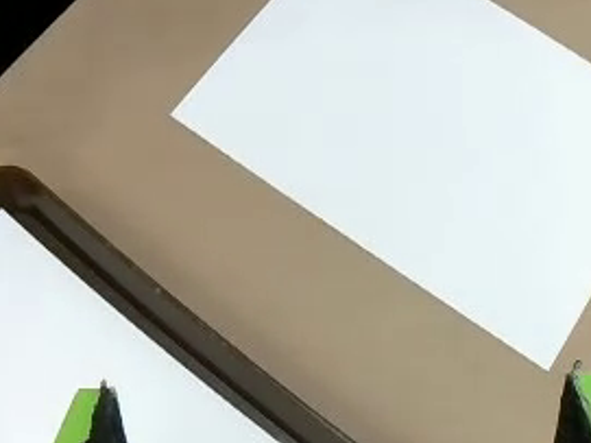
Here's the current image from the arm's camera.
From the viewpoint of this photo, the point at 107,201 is 19.8 in away.
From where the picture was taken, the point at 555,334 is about 19.0 in away.
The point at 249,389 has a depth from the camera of 18.2 in.
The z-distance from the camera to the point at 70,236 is 19.1 in.
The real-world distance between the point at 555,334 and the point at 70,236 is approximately 12.4 in.
